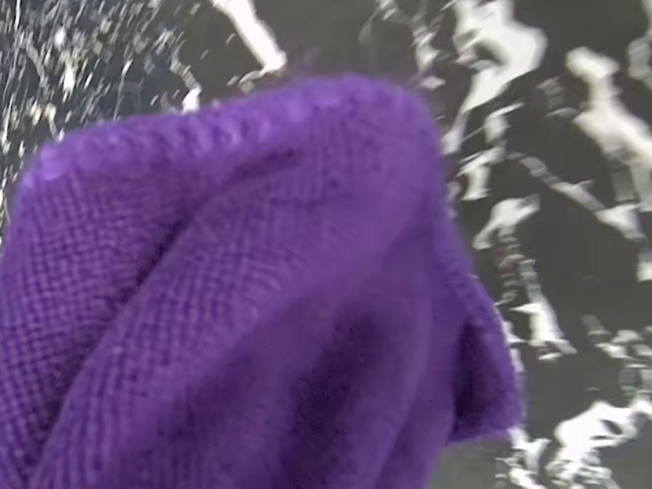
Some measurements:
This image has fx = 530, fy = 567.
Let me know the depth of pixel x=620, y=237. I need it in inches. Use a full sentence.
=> In this image, the depth of pixel x=620, y=237 is roughly 9.1 in.
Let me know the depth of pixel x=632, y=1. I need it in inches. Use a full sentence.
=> In this image, the depth of pixel x=632, y=1 is roughly 9.6 in.
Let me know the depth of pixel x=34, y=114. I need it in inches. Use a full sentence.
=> In this image, the depth of pixel x=34, y=114 is roughly 9.9 in.
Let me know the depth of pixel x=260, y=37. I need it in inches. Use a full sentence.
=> In this image, the depth of pixel x=260, y=37 is roughly 9.9 in.
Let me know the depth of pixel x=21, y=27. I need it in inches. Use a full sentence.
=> In this image, the depth of pixel x=21, y=27 is roughly 10.2 in.
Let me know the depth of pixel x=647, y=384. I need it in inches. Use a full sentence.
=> In this image, the depth of pixel x=647, y=384 is roughly 8.7 in.
